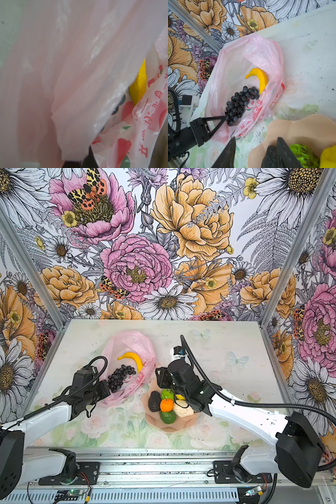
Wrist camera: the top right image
distance from fingertips to the yellow banana seen at (261, 78)? Measure in millimetres. A rough figure will do. Don't use digits.
Answer:
Two hundred sixty-two millimetres
How far forward is the pink plastic bag seen at (235, 60), measured from the fingertips along where the gripper points? Measure in millimetres. A rough figure will do. Don't use digits.
Answer:
Three hundred thirty-three millimetres
How much farther forward along the gripper's axis is the peach bowl seen at (306, 128) than the fingertips? Measure in millimetres. A rough figure will do. Don't use digits.
Answer:
Eighty-four millimetres
Does the peach bowl seen at (306, 128) appear on the left or right relative to the tool tip?
Answer:
Right
What move in the plane perpendicular to the gripper's axis makes the tool tip face the pink plastic bag seen at (235, 60) head-on? Measure in millimetres. A rough figure will do. Don't use digits.
Answer:
Eighty-two millimetres left, then nine millimetres up
